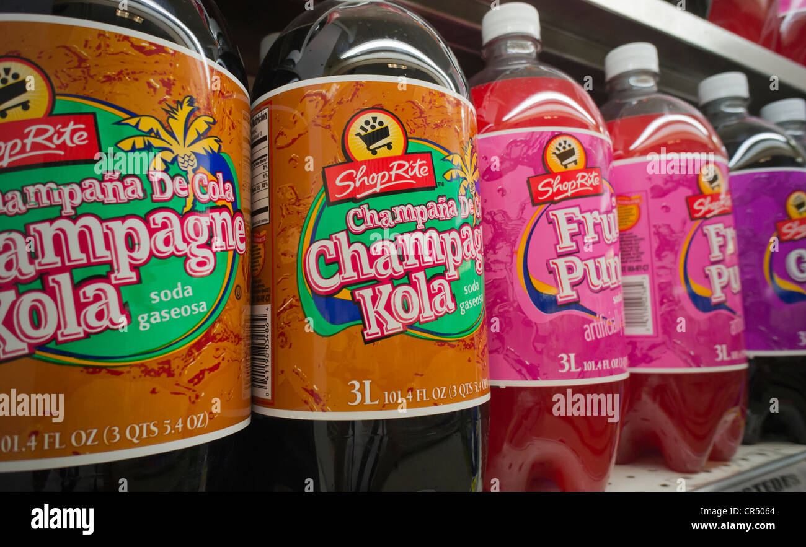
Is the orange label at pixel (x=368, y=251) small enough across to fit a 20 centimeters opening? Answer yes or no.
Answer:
Yes.
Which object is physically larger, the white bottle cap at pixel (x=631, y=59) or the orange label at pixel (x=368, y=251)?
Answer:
The orange label.
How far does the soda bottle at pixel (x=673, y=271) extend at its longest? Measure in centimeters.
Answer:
31.6 centimeters.
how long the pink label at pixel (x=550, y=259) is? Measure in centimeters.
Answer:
15.9 centimeters.
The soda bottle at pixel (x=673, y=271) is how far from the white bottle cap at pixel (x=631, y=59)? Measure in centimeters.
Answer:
17.7 centimeters.
